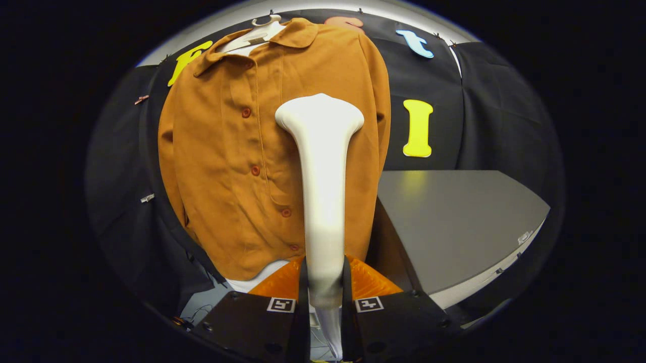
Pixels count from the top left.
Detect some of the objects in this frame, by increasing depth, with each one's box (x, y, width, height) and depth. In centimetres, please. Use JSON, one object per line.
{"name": "brown button-up shirt", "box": [158, 18, 233, 262], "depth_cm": 22.0}
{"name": "yellow foam letter", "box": [403, 99, 30, 58], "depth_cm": 66.6}

